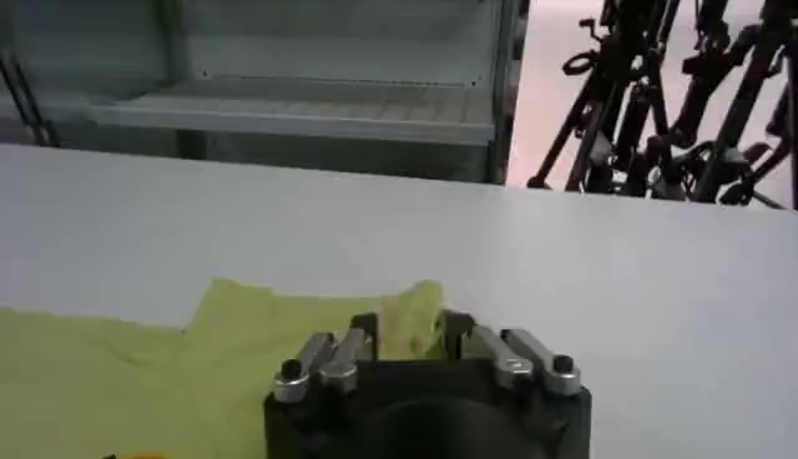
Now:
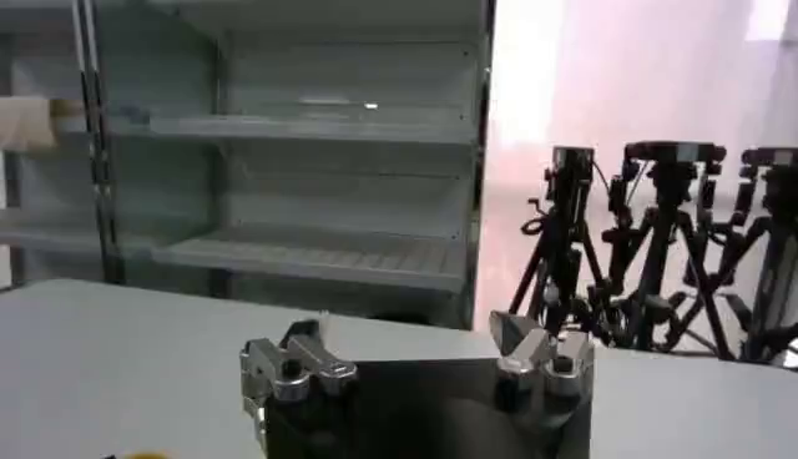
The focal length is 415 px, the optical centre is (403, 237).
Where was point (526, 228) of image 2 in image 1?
[570, 67]
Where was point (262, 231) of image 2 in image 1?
[234, 85]
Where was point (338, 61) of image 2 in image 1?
out of view
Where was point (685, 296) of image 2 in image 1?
[765, 148]
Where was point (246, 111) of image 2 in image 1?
out of view
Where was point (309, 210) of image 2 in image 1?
[291, 54]
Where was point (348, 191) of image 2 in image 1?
[338, 26]
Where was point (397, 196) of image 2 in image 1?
[401, 30]
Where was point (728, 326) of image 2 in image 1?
out of view
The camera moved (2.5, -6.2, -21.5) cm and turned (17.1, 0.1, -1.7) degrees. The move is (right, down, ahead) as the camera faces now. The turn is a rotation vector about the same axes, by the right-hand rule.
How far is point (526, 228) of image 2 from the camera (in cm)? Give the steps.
Match in image 1: (570, 67)
Lens distortion: small
Without the rotation = (570, 67) rotated by (-17.1, -0.1, 1.7) degrees = (560, 204)
Parallax in x = 560 - 526 = 34 px
Pixels from centre = 560 - 403 = 157 px
Depth = (focal length * move right - pixels from centre * move ahead) / parallax = (415 * 2.5 - 157 * (-21.5)) / 34 = (1037.5 - (-3375.5)) / 34 = 4413 / 34 = 129.8 cm
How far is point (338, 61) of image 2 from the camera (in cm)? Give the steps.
Match in image 1: out of view, so can't triangulate
Depth by eye ~ 137.0 cm
